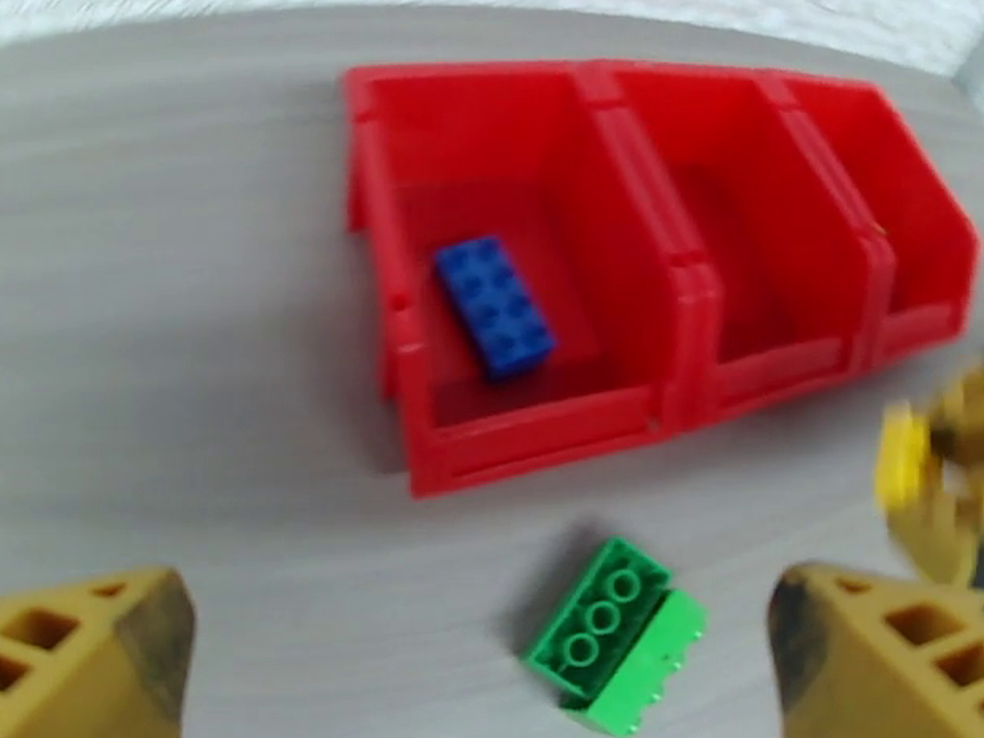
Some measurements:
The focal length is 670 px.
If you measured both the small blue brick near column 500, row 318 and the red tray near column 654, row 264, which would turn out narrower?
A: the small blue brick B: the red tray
A
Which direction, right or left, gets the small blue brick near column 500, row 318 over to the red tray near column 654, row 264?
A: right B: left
A
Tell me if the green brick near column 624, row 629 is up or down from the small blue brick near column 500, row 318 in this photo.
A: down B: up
A
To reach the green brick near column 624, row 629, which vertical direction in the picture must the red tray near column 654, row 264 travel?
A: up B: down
B
